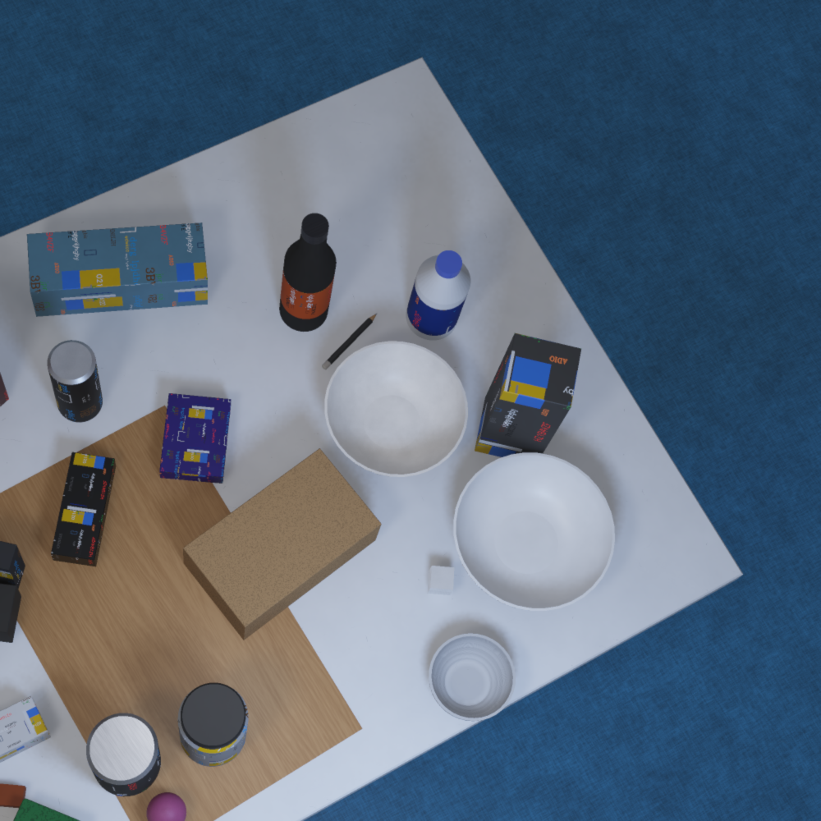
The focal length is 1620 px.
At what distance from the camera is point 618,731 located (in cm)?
275.7

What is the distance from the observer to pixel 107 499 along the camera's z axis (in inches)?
73.08

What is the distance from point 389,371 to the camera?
6.427 ft

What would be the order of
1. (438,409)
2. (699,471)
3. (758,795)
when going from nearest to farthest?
1. (438,409)
2. (758,795)
3. (699,471)

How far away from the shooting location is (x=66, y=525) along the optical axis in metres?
1.834

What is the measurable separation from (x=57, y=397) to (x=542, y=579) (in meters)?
0.598

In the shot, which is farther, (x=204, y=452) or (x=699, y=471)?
(x=699, y=471)

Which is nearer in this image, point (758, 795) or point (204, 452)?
point (204, 452)

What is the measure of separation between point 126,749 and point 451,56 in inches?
73.16

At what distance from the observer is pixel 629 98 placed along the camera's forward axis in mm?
3187

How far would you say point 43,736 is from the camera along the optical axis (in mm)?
1758

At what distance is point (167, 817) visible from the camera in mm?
1728

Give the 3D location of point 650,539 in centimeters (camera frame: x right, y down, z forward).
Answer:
(28.7, 15.5, 194.3)

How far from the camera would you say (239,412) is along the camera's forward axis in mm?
1937

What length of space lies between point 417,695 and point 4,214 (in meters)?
1.494

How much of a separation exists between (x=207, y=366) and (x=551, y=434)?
0.424 metres

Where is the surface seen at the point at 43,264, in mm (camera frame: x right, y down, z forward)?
(-428, -170, 1892)
